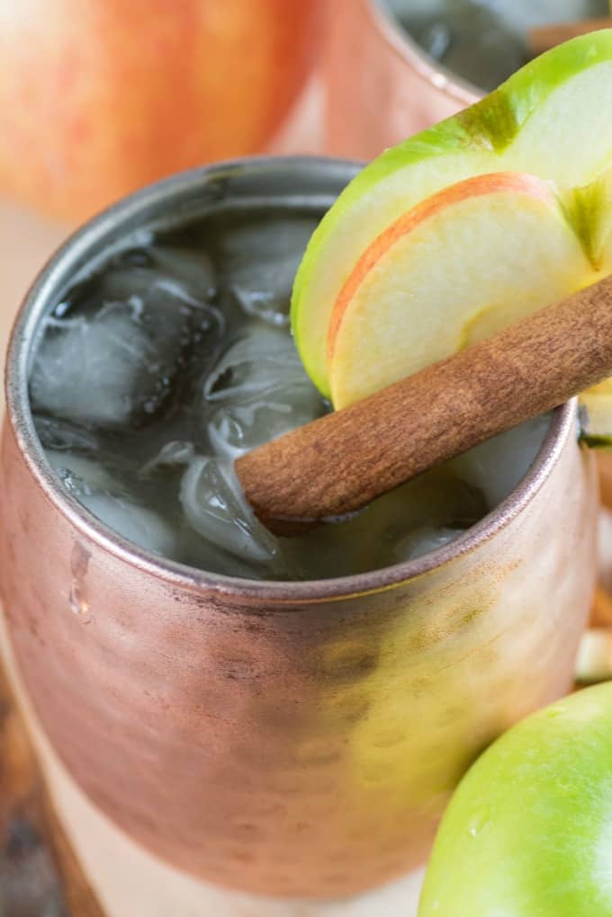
> How wide does the hand have to open to take the clear cocktail drink seen at [221, 399]?
6.7 cm
> Pick the nearer of the clear cocktail drink seen at [221, 399] and the apple slice seen at [450, 279].
the apple slice
